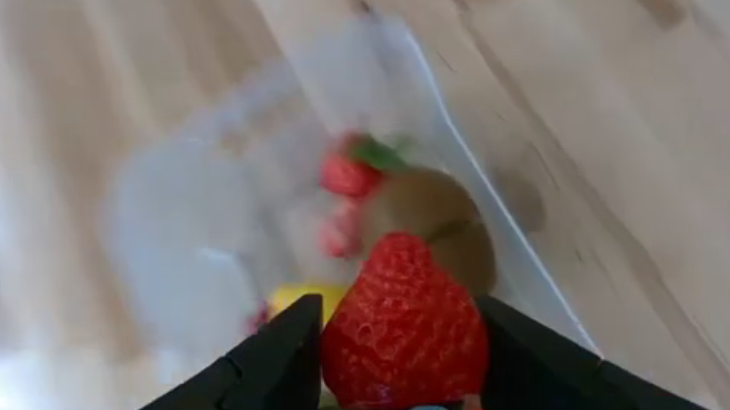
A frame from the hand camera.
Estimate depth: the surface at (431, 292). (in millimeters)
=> The camera is 92 millimeters from the surface at (431, 292).
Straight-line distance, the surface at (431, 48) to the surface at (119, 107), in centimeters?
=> My estimate is 18.9 centimeters.
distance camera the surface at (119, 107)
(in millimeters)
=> Maybe 305 millimeters.
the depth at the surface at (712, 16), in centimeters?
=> It's about 23.4 centimeters away.
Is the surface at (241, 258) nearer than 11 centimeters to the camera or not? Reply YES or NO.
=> NO.
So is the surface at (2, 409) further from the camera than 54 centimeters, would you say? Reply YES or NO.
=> NO.
